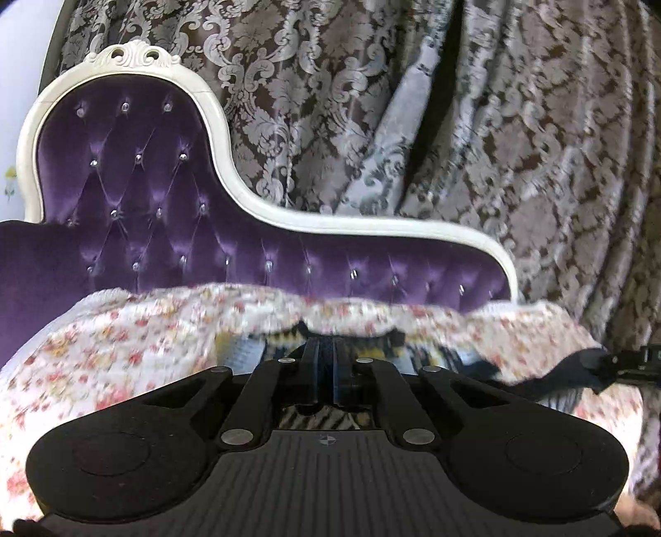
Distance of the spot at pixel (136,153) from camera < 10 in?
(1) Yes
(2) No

2

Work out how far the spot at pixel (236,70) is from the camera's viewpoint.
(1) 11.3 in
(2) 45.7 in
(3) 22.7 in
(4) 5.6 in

3

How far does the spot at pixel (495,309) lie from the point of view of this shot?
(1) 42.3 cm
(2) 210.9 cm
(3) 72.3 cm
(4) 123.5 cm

3

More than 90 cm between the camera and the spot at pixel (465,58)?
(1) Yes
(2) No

2

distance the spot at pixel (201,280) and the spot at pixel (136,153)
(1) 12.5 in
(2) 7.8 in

1

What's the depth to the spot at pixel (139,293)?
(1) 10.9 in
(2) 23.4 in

2

